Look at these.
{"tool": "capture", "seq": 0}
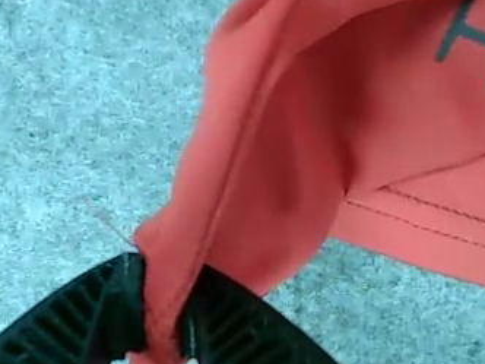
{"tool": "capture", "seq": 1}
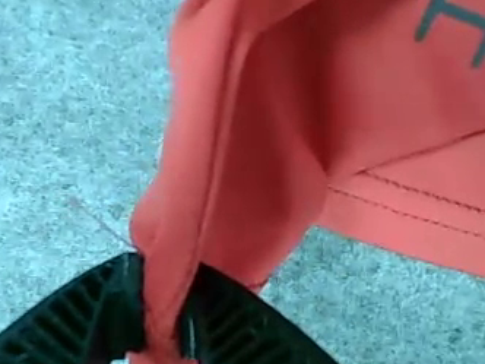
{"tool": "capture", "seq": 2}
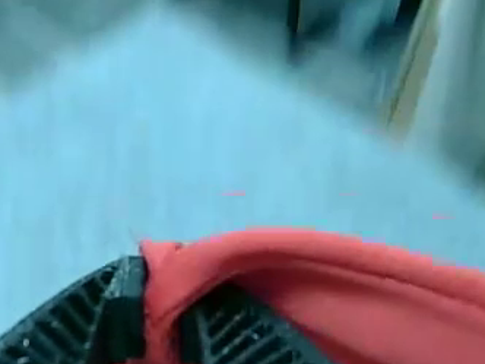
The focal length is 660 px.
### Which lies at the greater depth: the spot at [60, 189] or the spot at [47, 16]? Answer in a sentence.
Of the spot at [60, 189] and the spot at [47, 16], the more remote from the camera is the spot at [47, 16].

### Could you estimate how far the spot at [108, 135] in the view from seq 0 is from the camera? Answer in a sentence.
In camera coordinates, the spot at [108, 135] in the view from seq 0 has a depth of 18.0 cm.

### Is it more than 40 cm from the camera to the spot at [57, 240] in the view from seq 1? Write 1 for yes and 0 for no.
0

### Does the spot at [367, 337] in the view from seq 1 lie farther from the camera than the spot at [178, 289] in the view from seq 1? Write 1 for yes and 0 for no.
1

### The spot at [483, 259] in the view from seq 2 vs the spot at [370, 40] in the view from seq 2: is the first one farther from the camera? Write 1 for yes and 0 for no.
0

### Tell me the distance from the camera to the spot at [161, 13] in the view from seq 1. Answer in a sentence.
Judging by eye, the spot at [161, 13] in the view from seq 1 is 16.1 cm from the camera.

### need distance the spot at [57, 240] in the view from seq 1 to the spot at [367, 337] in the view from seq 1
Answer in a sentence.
The vector from the spot at [57, 240] in the view from seq 1 to the spot at [367, 337] in the view from seq 1 has a length of 8.9 cm.

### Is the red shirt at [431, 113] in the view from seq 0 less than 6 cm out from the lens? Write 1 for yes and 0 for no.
0

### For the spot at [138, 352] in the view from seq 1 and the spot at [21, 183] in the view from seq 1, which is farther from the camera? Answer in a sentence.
Of the spot at [138, 352] in the view from seq 1 and the spot at [21, 183] in the view from seq 1, the more distant from the viewpoint is the spot at [21, 183] in the view from seq 1.

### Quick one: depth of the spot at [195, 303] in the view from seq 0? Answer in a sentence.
Along the camera's viewing axis, the spot at [195, 303] in the view from seq 0 is 11.8 cm out.

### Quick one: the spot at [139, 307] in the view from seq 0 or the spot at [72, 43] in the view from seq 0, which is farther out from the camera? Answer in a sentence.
Comparing how far the spot at [72, 43] in the view from seq 0 and the spot at [139, 307] in the view from seq 0 are from the camera, the farther is the spot at [72, 43] in the view from seq 0.

